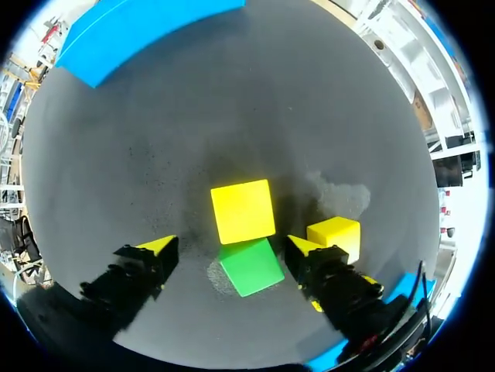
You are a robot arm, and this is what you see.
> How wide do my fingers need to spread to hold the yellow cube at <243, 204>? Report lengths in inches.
Maybe 1.1 inches.
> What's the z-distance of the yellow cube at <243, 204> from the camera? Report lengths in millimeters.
Close to 79 millimeters.
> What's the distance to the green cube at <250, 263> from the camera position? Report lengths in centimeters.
I'd say 7.8 centimeters.
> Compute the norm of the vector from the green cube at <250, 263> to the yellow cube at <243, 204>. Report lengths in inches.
roughly 1.2 inches
